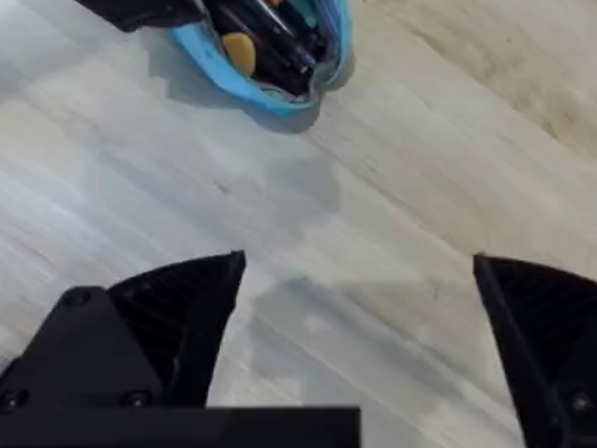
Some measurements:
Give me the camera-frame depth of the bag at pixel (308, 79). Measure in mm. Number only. 418
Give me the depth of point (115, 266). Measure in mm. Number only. 439
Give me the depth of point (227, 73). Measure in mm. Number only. 397
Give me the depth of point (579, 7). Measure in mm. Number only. 454
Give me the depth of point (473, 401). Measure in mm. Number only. 429
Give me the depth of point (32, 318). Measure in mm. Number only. 437
